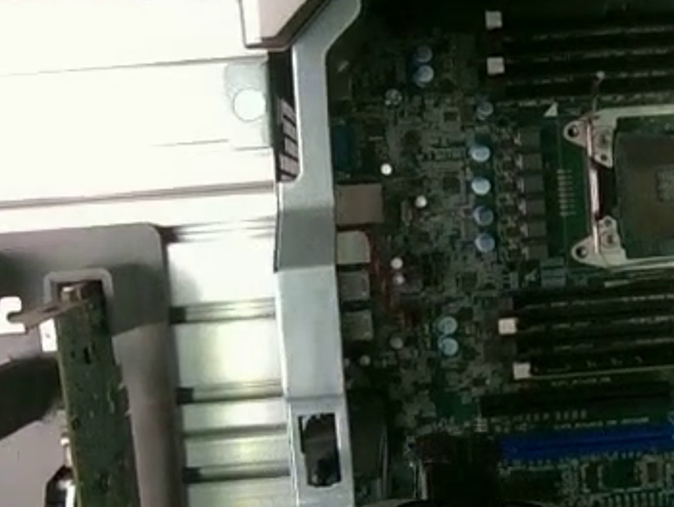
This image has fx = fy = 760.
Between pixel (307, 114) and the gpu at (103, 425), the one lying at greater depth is the gpu at (103, 425).
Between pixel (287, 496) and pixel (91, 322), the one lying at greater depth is pixel (287, 496).
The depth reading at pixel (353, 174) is 35 centimetres.
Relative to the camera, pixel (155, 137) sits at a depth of 38 centimetres.
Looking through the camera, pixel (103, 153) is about 38 centimetres away.
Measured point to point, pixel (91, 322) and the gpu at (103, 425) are 4 centimetres apart.
